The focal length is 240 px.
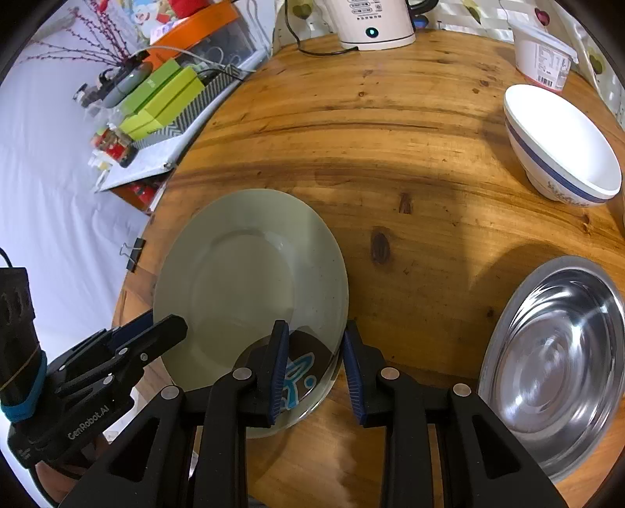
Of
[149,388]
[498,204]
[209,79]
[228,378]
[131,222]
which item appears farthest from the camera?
[131,222]

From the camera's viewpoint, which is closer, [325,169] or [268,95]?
[325,169]

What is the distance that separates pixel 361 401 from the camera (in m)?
0.068

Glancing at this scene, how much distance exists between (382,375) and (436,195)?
0.449 ft

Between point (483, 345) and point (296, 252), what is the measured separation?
5.01 inches

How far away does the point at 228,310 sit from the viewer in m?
0.149

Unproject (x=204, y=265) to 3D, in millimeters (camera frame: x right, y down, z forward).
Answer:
(-79, 0, 165)

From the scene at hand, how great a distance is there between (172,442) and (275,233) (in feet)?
0.409

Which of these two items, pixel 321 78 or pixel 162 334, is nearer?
pixel 162 334

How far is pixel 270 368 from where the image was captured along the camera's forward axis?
0.268 feet

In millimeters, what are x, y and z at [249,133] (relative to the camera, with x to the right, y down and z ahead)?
(-80, -170, 270)

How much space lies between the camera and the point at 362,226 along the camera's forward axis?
16.7 cm

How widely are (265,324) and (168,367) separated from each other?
0.273 ft

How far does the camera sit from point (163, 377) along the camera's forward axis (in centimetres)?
18.8

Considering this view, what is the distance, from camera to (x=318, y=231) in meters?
0.130

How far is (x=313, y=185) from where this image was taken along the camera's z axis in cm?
19.7

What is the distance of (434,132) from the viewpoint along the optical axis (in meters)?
0.173
